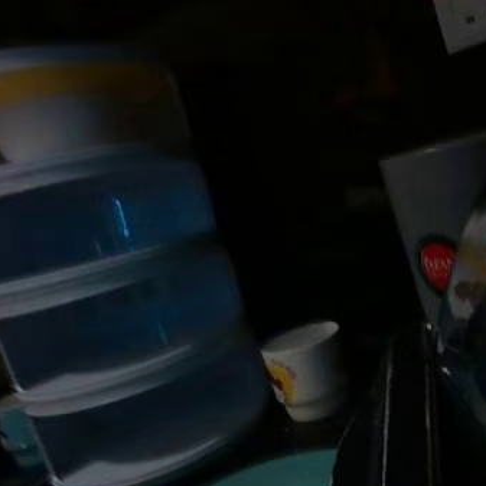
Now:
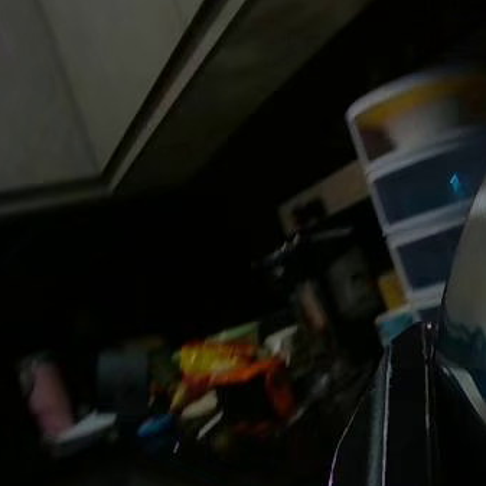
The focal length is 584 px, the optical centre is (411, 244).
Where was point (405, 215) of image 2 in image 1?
[16, 272]
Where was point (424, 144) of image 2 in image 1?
[51, 162]
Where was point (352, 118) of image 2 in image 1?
out of view
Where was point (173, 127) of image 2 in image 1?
out of view
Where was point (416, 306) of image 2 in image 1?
[28, 409]
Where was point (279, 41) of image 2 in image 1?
out of view
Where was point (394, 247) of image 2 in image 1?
out of view
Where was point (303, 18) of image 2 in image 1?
out of view
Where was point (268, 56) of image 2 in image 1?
out of view
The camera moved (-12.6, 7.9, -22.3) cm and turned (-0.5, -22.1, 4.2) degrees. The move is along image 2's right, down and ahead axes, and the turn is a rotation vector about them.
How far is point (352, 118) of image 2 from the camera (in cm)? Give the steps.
Match in image 1: out of view, so can't triangulate
Depth by eye ~ 84.1 cm
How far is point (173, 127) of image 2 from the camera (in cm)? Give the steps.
Match in image 1: out of view, so can't triangulate
Depth by eye ~ 121.7 cm
